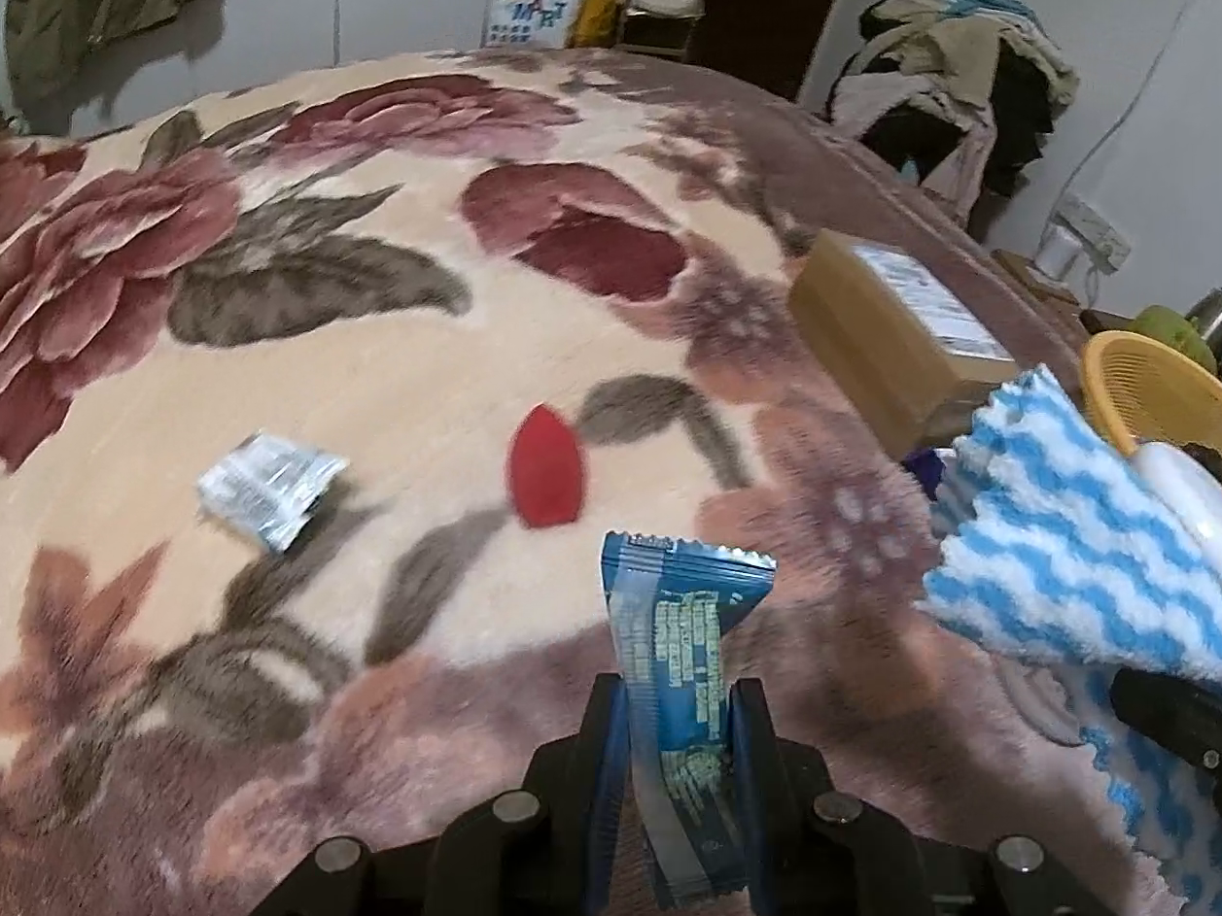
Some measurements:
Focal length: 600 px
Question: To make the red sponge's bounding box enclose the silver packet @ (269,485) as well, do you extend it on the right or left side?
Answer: Left.

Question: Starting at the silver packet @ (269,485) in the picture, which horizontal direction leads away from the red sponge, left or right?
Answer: Left.

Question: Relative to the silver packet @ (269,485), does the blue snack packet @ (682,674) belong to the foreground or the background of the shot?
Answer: The foreground.

